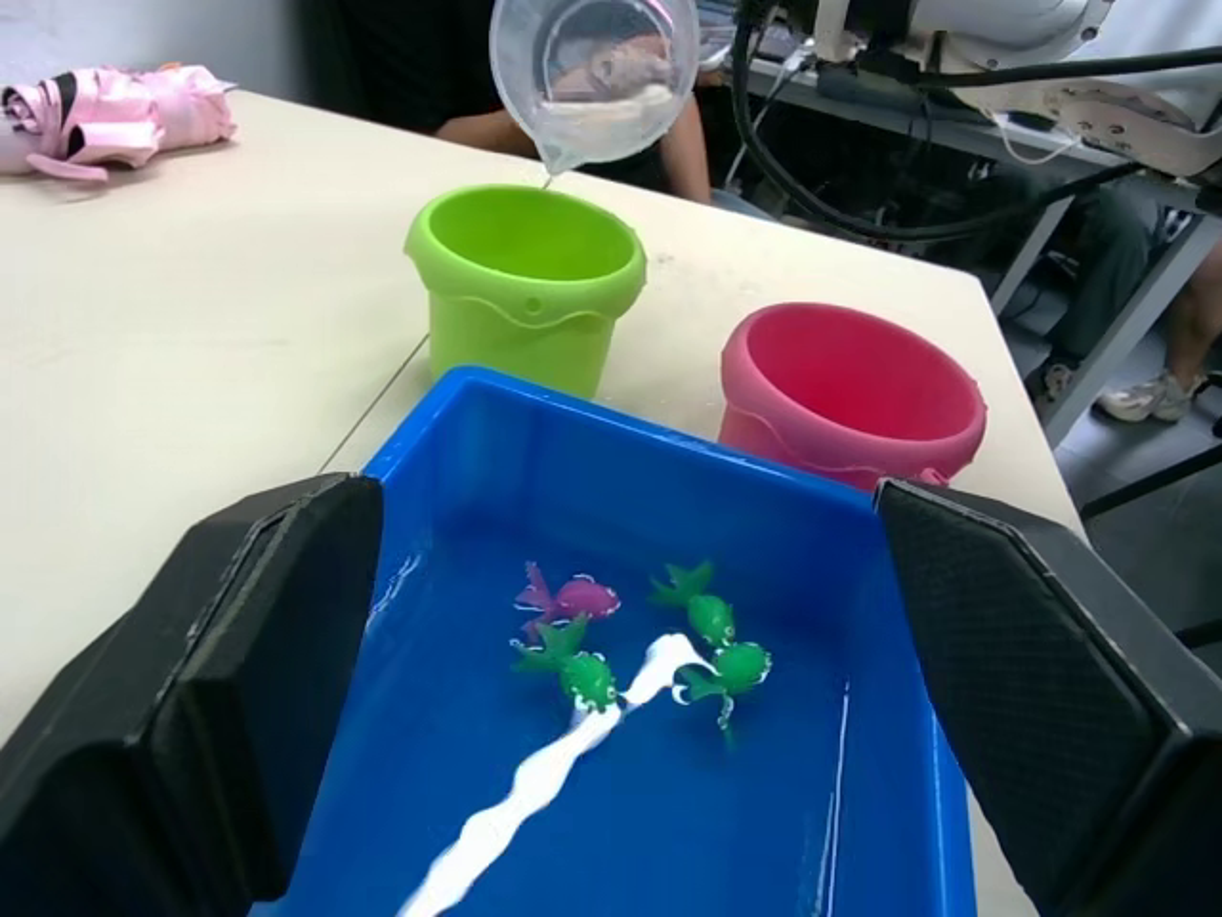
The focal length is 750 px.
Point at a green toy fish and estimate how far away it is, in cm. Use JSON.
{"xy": [587, 679], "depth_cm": 24.8}
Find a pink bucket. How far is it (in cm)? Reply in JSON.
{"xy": [905, 409], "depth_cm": 34.9}
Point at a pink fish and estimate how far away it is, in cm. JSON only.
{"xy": [579, 597], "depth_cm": 27.9}
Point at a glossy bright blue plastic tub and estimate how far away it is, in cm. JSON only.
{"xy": [833, 810], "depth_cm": 23.3}
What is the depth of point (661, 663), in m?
0.267
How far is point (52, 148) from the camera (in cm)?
51.0
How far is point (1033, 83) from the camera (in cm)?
28.9
